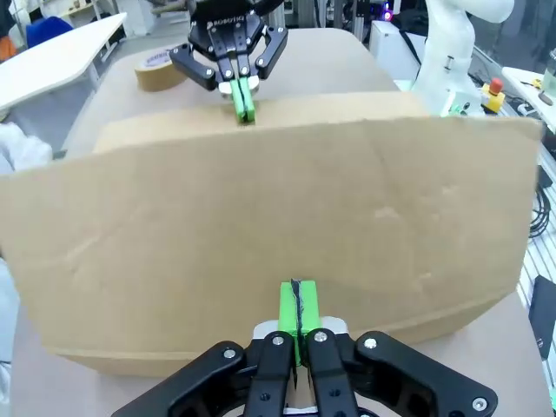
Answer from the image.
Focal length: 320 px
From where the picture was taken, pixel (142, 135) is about 30 cm away.
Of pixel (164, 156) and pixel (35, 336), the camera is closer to pixel (164, 156).
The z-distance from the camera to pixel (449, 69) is 57 cm.
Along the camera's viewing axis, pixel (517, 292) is 28 cm out.
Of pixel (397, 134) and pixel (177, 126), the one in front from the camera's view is pixel (397, 134).
